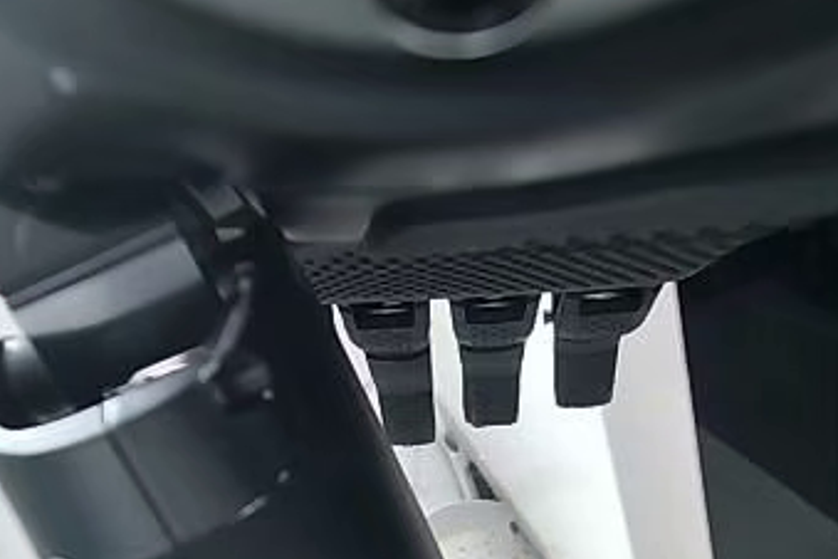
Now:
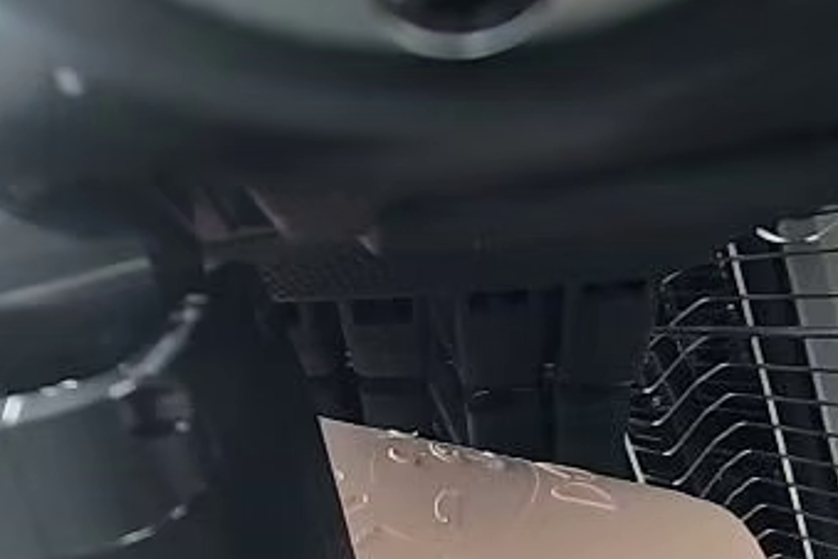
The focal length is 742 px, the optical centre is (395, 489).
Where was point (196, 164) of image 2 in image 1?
on the gripper
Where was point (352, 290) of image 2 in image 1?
on the gripper
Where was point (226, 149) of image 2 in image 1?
on the gripper
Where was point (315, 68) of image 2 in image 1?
on the gripper
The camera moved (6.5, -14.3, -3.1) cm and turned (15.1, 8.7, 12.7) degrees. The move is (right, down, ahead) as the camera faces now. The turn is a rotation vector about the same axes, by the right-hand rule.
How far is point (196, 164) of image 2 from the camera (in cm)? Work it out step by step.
Match in image 1: it moves with the camera, so can't triangulate
Estimated depth: about 5.4 cm
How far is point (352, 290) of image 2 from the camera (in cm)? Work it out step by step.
Match in image 1: it moves with the camera, so can't triangulate
Estimated depth: about 7.1 cm
